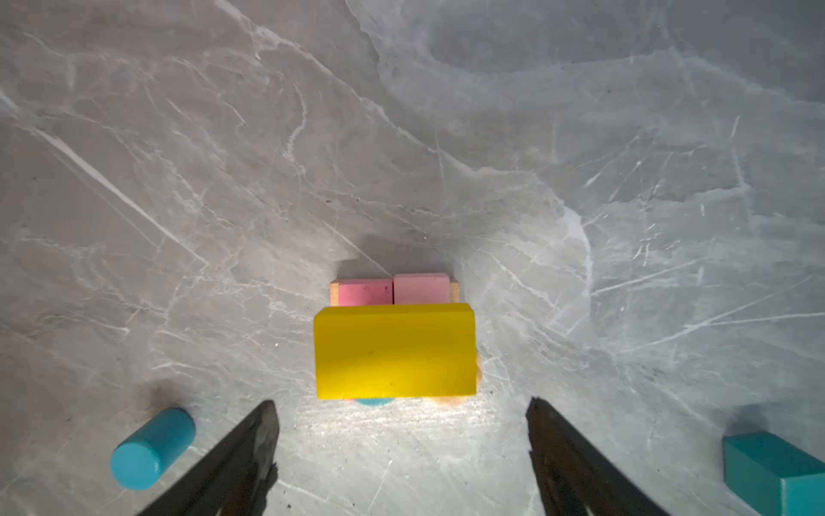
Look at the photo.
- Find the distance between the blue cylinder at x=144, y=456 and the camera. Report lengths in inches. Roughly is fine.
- 6 inches
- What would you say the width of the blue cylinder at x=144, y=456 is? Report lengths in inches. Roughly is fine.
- 1 inch
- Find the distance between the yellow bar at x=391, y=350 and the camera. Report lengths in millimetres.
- 107 millimetres
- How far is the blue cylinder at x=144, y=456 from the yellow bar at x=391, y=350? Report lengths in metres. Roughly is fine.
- 0.17 metres
